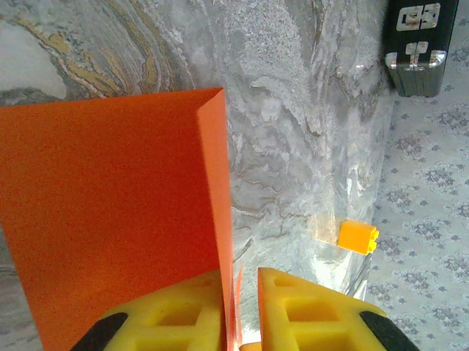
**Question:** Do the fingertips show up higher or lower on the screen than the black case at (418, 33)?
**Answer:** lower

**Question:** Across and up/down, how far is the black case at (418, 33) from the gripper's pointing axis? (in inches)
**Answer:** right 8.2; up 3.1

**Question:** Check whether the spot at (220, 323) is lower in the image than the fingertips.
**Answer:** yes

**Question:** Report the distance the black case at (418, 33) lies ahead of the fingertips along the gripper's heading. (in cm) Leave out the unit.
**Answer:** 30.9

